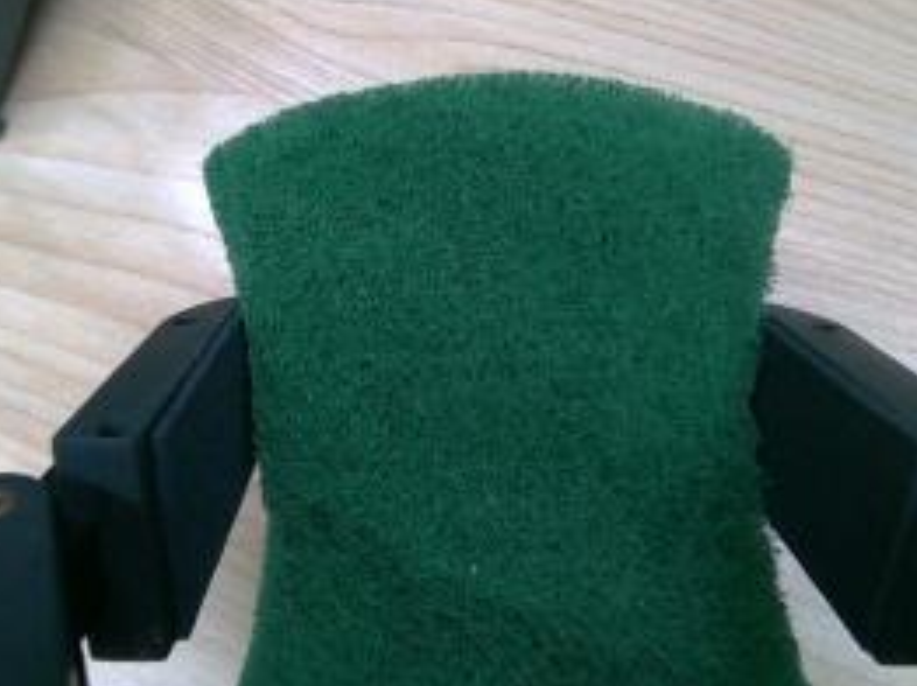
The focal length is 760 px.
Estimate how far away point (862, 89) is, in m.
0.158
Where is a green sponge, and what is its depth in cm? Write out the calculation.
Position in the image: (498, 229)
Endpoints: (255, 422), (748, 404)
Apparent size = √((748 − 255)² + (422 − 404)²) = 493 px
Physical size ≈ 5.9 cm
Depth = focal length × physical size / apparent size = 760 × 5.9 / 493 = 9.1 cm
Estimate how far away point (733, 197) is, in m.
0.089
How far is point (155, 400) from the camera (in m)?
0.072
